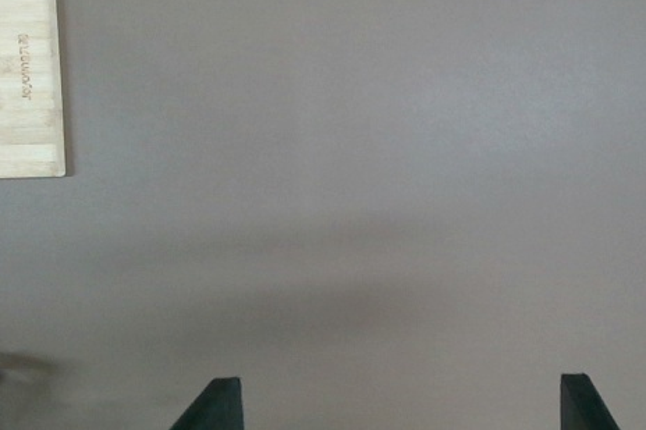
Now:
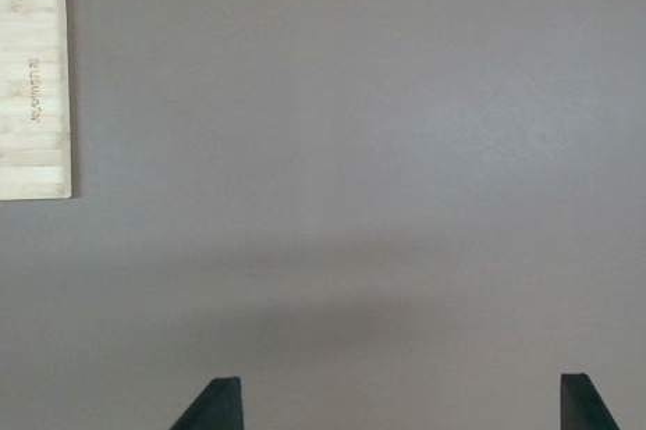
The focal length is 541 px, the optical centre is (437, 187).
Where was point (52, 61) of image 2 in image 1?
[41, 37]
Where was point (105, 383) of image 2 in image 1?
[104, 361]
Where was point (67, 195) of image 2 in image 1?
[61, 173]
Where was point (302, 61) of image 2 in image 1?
[298, 37]
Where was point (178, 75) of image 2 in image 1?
[172, 51]
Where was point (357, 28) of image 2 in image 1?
[353, 2]
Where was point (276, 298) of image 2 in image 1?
[273, 276]
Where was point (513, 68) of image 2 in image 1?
[511, 44]
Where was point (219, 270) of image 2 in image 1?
[216, 249]
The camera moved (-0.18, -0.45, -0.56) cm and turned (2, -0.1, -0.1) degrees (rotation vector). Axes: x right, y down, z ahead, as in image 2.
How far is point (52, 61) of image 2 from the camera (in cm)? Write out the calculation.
Same point in image 1: (41, 37)
Lens distortion: small
Without the rotation = (41, 37) rotated by (-2, 0.1, 0.1) degrees = (46, 57)
Disparity in x = 46 - 52 = -6 px, too small to triangulate
Depth ≈ 58.9 cm
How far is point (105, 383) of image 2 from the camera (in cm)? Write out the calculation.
Same point in image 1: (104, 361)
Lens distortion: small
Without the rotation = (104, 361) rotated by (-2, 0.1, 0.1) degrees = (101, 381)
Disparity in x = 101 - 105 = -4 px, too small to triangulate
Depth ≈ 61.2 cm
